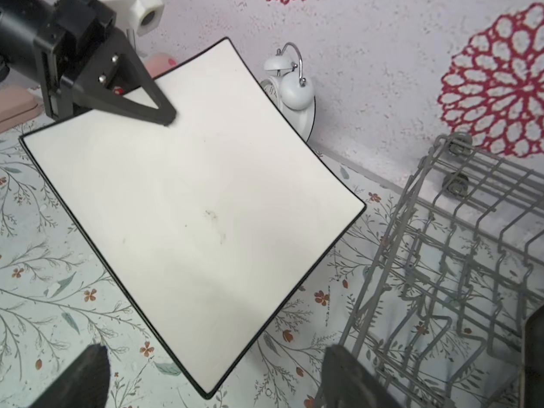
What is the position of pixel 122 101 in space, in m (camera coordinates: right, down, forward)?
(-0.119, -0.077, 0.212)

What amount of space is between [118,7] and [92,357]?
0.269 meters

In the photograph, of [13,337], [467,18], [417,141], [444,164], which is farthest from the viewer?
[417,141]

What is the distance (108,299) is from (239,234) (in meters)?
0.168

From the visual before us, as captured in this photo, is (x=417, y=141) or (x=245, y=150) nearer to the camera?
(x=245, y=150)

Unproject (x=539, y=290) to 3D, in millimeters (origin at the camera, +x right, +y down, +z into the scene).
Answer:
(316, 98, 425)

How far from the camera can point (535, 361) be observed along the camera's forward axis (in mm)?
294

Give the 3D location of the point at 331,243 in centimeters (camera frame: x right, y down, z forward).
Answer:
(4.9, 3.2, 27.0)

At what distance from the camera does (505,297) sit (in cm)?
40.5

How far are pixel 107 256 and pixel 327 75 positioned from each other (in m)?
0.448

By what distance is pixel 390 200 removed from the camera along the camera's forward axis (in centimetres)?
48.1

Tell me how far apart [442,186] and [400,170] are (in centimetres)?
6.3

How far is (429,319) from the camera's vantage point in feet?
1.188

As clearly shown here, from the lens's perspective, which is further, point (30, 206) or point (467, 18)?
point (467, 18)

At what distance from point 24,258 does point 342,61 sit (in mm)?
514

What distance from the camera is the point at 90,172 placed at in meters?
0.198

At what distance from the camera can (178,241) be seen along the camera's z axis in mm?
216

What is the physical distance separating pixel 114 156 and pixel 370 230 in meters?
0.343

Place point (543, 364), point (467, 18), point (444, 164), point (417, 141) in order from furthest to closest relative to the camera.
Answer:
point (417, 141) → point (444, 164) → point (467, 18) → point (543, 364)

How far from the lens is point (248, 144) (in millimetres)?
273

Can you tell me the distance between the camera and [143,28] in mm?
265

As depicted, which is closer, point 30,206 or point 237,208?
point 237,208

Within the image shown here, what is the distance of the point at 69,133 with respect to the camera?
0.197m
